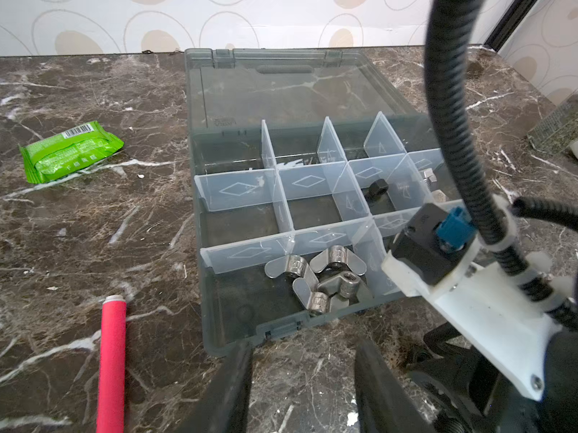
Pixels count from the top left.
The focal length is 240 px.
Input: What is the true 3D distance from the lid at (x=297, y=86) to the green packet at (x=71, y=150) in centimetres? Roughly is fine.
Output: 30
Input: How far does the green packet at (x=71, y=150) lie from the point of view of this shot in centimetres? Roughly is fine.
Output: 26
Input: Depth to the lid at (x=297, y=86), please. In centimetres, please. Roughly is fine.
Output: 39
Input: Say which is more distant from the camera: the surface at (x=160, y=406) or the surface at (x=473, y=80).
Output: surface at (x=473, y=80)
